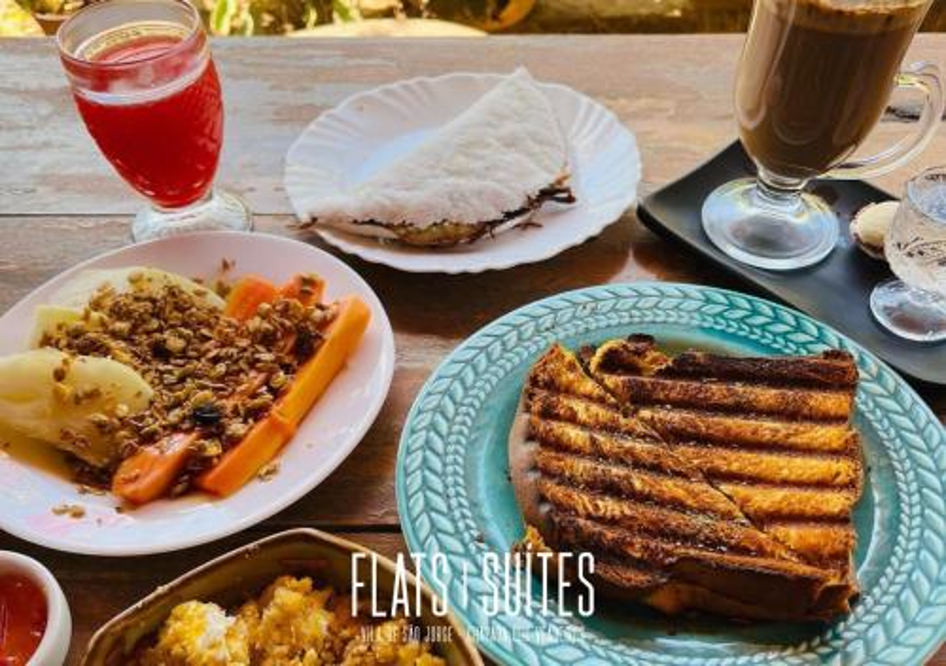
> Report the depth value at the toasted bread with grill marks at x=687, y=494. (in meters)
around 0.601m
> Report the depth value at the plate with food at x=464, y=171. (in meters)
around 0.773m
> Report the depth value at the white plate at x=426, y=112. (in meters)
around 0.854m
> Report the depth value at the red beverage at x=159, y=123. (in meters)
around 0.731m
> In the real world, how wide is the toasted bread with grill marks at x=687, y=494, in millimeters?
around 150mm
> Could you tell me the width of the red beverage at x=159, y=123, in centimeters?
around 6.8cm
